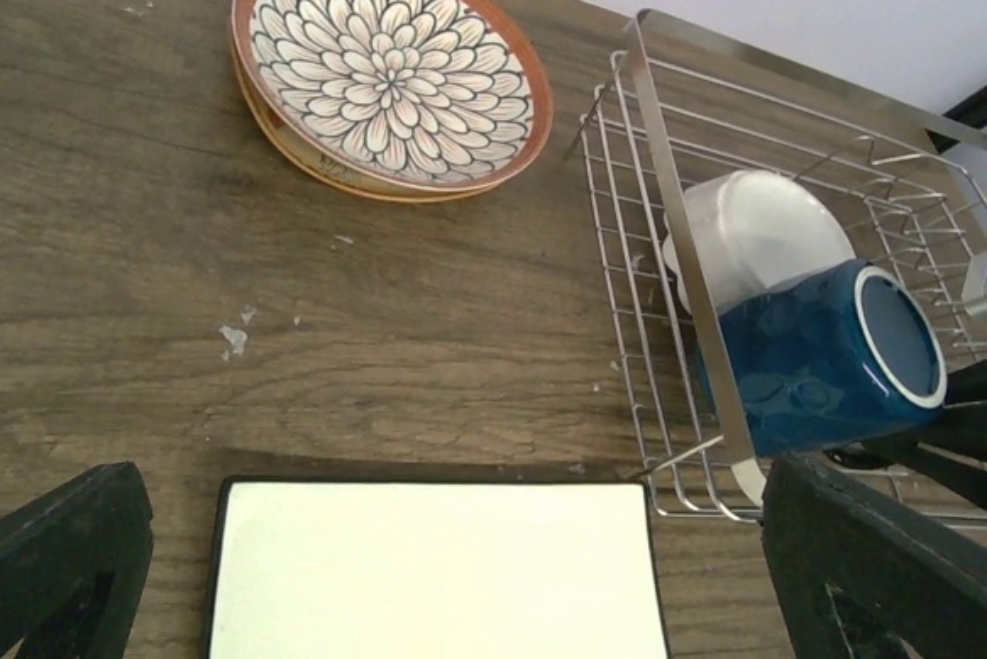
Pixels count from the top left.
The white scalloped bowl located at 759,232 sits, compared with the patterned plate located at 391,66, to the right in the photo.
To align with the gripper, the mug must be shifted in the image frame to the left.
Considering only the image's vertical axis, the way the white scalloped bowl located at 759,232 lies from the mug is up.
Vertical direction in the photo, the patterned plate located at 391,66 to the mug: down.
